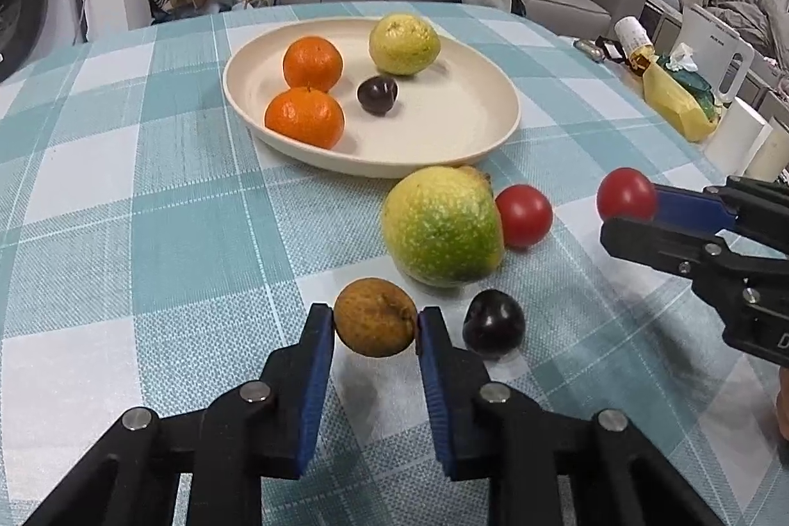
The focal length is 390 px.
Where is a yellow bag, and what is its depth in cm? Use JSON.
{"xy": [674, 102], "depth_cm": 61.2}
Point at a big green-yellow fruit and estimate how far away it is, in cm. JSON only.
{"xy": [440, 227], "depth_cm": 17.5}
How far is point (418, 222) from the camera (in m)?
0.18
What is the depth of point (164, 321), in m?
0.17
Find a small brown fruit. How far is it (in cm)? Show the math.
Position in the image: (376, 317)
Endpoints: (375, 277), (375, 357)
Span in the image = 357 - 277 = 80 px
Real span: about 2.9 cm
Distance = focal length * real span / span in the image = 390 * 2.9 / 80 = 14.1 cm
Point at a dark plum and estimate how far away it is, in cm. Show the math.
Position in the image: (378, 94)
Endpoints: (361, 104), (397, 86)
Span in the image = sqrt((397 - 361)^2 + (104 - 86)^2) = 40 px
Real span: about 3.1 cm
Distance = focal length * real span / span in the image = 390 * 3.1 / 40 = 30.2 cm
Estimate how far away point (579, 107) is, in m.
0.38
